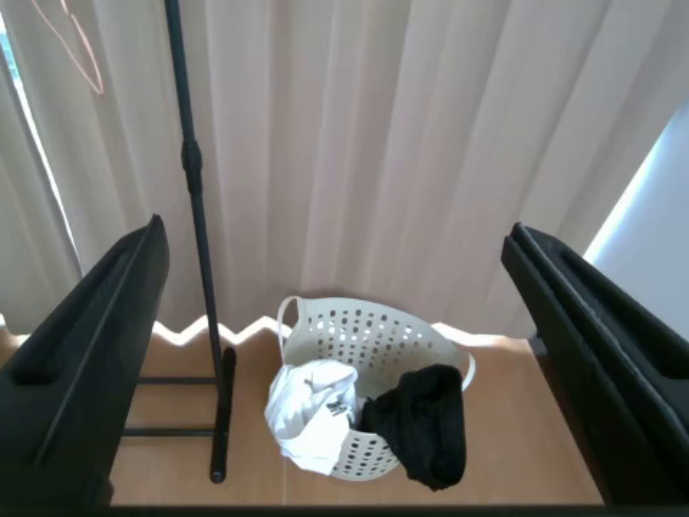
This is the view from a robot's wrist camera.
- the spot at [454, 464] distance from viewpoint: 36.4 inches.
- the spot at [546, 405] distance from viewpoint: 58.8 inches.
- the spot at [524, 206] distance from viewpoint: 49.3 inches.
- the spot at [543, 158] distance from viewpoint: 45.3 inches.
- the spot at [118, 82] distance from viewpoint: 36.2 inches.
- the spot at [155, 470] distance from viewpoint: 46.3 inches.
